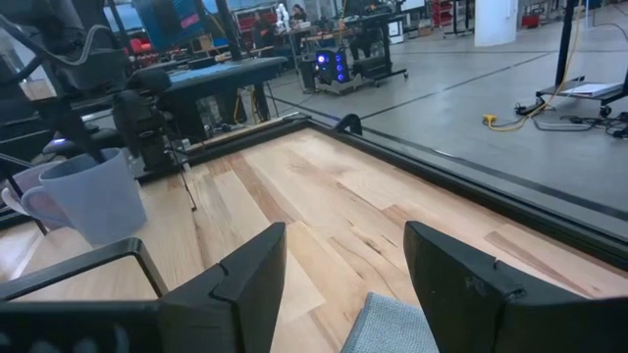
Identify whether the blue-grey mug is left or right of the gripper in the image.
left
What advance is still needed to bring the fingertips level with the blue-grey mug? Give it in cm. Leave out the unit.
23.4
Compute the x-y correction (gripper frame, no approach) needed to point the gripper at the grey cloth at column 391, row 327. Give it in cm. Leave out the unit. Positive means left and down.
-4.9, 14.1
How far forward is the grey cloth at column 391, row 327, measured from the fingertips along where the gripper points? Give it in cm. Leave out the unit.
9.5
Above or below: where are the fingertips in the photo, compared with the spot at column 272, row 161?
below
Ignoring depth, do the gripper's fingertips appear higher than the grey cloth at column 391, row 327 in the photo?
yes
